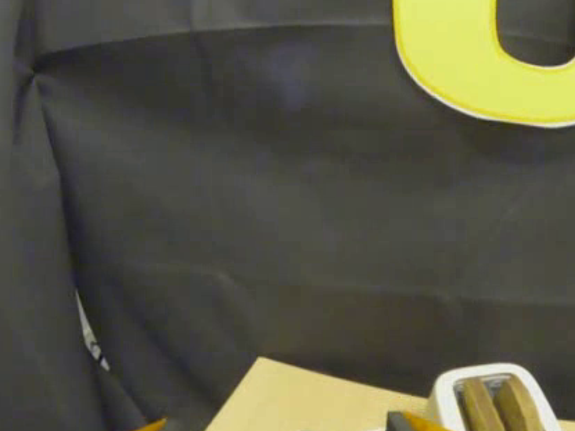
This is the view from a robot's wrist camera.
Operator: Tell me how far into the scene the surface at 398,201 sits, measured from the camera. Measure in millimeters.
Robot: roughly 549 mm
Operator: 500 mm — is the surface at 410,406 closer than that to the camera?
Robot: nope
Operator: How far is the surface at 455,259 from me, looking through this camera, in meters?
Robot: roughly 0.559 m
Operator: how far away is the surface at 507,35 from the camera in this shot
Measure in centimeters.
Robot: roughly 42.5 cm
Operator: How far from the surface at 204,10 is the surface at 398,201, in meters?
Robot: roughly 0.379 m
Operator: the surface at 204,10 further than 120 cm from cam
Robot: nope
